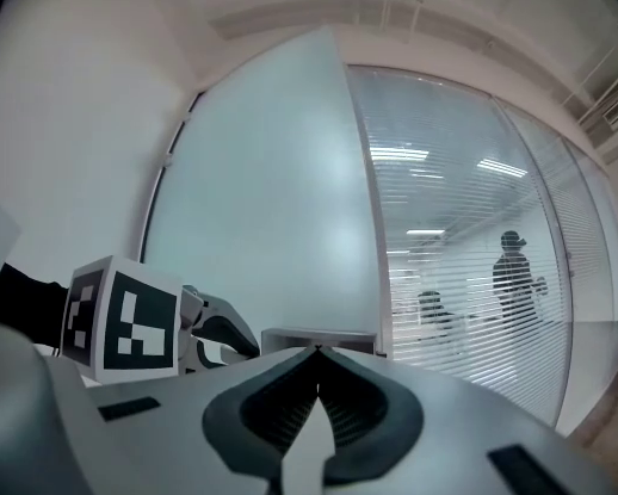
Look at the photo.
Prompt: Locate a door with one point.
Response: (273, 187)

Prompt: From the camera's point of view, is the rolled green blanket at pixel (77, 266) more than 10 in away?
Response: The camera can't see the rolled green blanket from here.

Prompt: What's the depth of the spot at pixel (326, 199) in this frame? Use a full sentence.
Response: Measured from the camera, the spot at pixel (326, 199) is 23.6 in away.

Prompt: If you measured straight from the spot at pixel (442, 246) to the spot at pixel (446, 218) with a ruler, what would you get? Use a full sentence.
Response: The actual distance between the spot at pixel (442, 246) and the spot at pixel (446, 218) is close to 4.2 in.

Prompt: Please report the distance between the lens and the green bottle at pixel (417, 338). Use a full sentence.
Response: I can't tell, because I don't see any green bottle.

